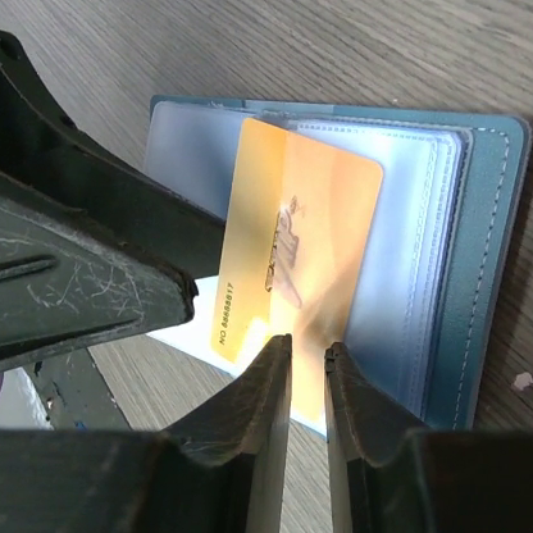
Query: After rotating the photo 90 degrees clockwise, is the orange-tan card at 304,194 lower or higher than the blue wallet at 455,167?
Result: higher
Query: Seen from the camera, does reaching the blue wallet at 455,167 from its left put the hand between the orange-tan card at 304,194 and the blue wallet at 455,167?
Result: yes
